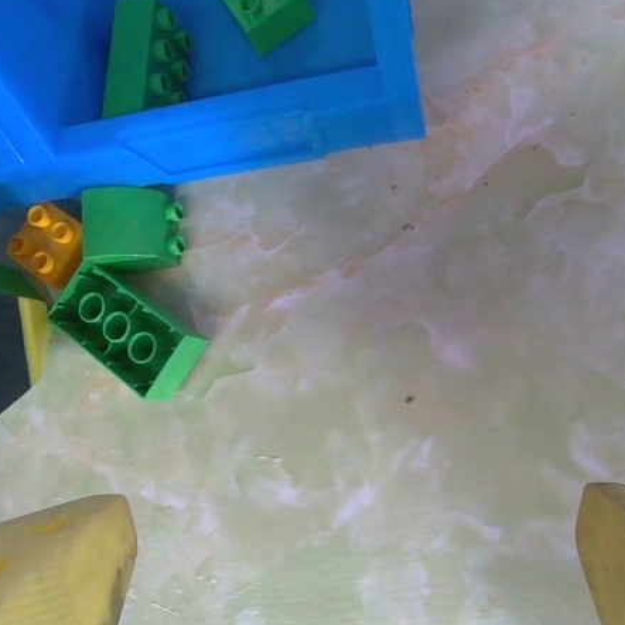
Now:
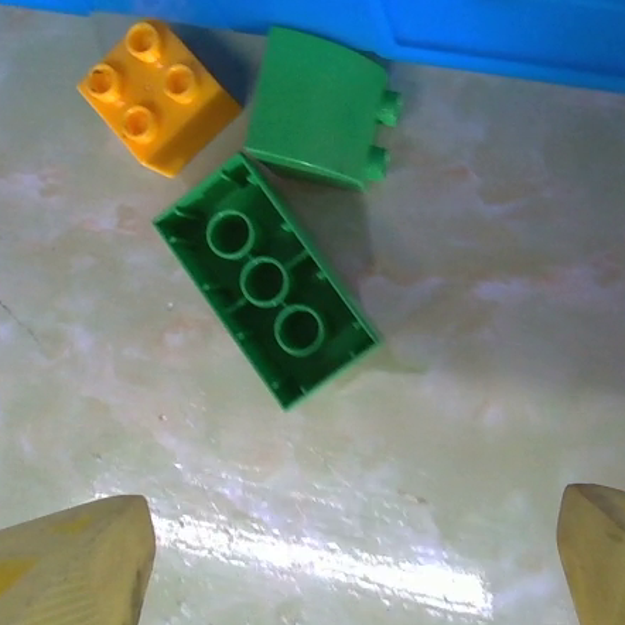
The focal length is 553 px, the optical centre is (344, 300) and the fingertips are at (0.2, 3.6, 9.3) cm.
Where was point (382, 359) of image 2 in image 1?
[225, 367]
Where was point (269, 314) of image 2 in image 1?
[125, 345]
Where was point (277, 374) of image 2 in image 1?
[137, 380]
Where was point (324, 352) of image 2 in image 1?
[158, 354]
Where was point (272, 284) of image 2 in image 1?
[122, 328]
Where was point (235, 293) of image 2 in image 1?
[105, 344]
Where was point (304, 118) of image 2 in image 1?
[120, 230]
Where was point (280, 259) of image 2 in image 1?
[124, 311]
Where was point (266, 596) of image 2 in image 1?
[187, 564]
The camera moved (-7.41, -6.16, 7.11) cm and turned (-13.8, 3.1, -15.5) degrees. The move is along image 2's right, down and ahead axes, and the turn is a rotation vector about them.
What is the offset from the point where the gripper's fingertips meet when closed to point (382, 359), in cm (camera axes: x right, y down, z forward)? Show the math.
In image 1: (225, 367)
Lens distortion: small
Without the rotation = (225, 367) rotated by (13.8, -3.1, 15.5) degrees = (197, 196)
Disparity in x = 197 - 382 = -185 px
Pixels from centre = 197 - 344 = -147 px
Depth = (focal length * move right - pixels from centre * move ahead) / disparity = (553 * (-7.41) - (-147) * 7.11) / (-185) = (-4097.73 - (-1045.17)) / (-185) = -3052.56 / (-185) = 16.5 cm
Right of the camera = (x - centre x) * depth / focal length = (382 - 344) * 16.5 / 553 = 1.1 cm
Down from the camera = (y - centre y) * depth / focal length = (359 - 300) * 16.5 / 553 = 1.8 cm
Offset = (right, down, depth) - fingertips = (1.1, 1.8, 16.5) - (0.2, 3.6, 9.3) = (0.9, -1.8, 7.2) cm
Would closing now pinch that exact spot? no
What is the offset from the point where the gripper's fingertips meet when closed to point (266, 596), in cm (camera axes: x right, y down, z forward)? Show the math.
In image 1: (187, 564)
Lens distortion: small
Without the rotation = (187, 564) rotated by (13.8, -3.1, 15.5) degrees = (122, 368)
Disparity in y = 368 - 596 = -228 px
Pixels from centre = 368 - 300 = 68 px
Depth = (focal length * move down - pixels from centre * move ahead) / disparity = (553 * (-6.16) - 68 * 7.11) / (-228) = (-3406.48 - 483.48) / (-228) = -3889.96 / (-228) = 17.1 cm
Right of the camera = (x - centre x) * depth / focal length = (266 - 344) * 17.1 / 553 = -2.4 cm
Down from the camera = (y - centre y) * depth / focal length = (596 - 300) * 17.1 / 553 = 9.2 cm
Offset = (right, down, depth) - fingertips = (-2.4, 9.2, 17.1) - (0.2, 3.6, 9.3) = (-2.6, 5.6, 7.8) cm
Would closing now pinch that exact spot? no
